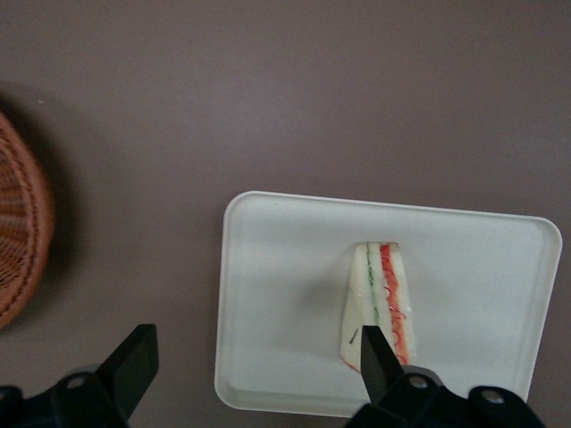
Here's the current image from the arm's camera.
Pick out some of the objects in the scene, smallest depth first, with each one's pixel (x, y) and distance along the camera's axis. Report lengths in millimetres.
brown wicker basket: [27, 208]; 324 mm
white tray: [481, 283]; 401 mm

